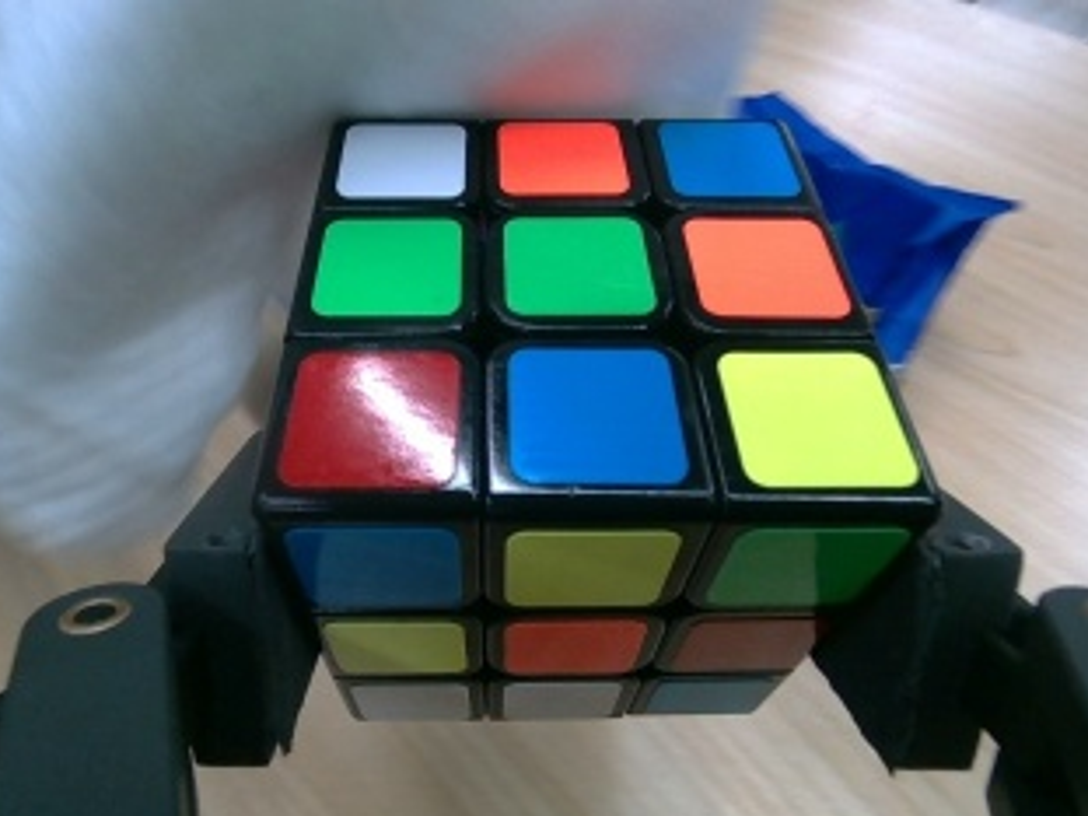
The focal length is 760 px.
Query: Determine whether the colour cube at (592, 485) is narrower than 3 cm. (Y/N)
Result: N
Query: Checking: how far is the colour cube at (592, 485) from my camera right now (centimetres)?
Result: 6.7
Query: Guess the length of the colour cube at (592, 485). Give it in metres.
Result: 0.086
